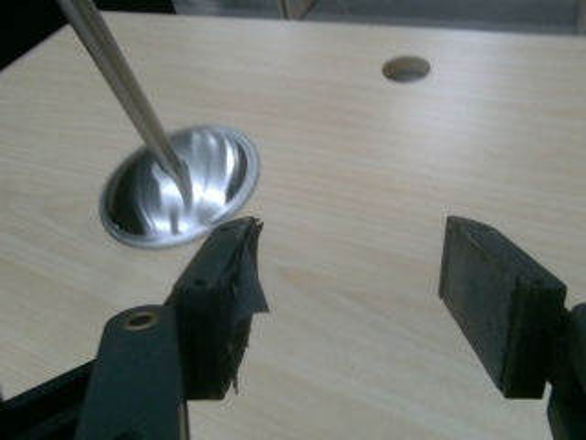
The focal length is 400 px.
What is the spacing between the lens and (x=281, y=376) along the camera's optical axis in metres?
0.26

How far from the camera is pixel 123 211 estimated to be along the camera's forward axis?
36.5 cm

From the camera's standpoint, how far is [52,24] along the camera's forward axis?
1.12 metres

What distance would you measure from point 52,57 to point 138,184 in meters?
0.39

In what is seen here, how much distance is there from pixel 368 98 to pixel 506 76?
0.448 feet

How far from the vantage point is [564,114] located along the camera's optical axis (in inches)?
13.24

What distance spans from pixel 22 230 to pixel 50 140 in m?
0.14

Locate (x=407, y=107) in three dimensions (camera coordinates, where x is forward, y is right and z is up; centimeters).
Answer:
(38.7, 11.3, 11.1)

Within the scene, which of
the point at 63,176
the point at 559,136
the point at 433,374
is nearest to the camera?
the point at 433,374

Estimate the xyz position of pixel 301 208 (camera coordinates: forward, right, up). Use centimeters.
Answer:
(34.2, 0.8, 1.0)

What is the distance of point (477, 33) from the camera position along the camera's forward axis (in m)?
0.43

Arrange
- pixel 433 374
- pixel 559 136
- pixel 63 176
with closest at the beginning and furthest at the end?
pixel 433 374
pixel 559 136
pixel 63 176

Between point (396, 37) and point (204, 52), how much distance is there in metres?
0.25

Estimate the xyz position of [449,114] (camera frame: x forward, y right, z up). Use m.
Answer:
(0.368, 0.149, 0.100)

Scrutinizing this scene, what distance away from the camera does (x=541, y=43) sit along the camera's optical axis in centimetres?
40.0

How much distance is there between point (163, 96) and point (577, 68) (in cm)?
44.6

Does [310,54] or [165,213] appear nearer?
[165,213]

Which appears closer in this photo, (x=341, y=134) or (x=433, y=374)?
(x=433, y=374)

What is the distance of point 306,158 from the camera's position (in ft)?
1.23

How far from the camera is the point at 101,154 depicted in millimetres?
447

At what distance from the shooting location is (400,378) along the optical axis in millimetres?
241

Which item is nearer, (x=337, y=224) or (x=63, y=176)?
(x=337, y=224)

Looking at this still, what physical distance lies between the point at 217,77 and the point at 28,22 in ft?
2.88
